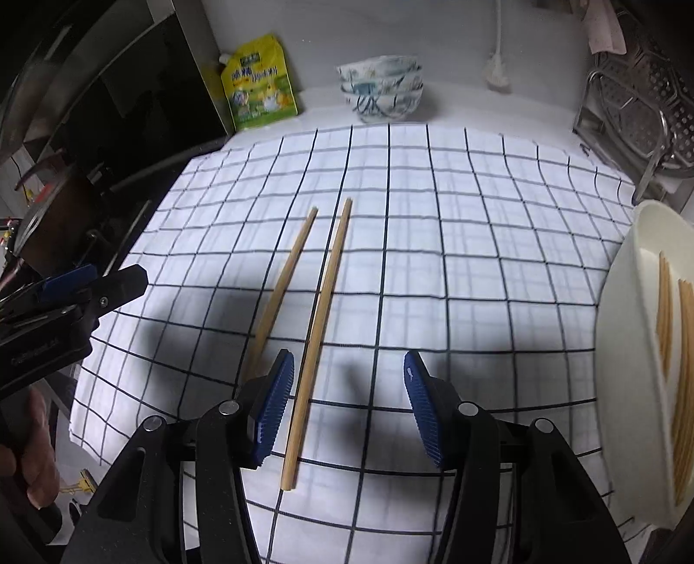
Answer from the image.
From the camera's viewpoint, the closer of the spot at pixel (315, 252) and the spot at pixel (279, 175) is the spot at pixel (315, 252).
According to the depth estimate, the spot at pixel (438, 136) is 10.4 in from the camera.
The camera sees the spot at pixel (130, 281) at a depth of 4.4 in.
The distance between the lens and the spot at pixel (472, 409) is 2.9 in.
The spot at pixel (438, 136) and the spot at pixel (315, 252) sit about 8.3 in from each other.
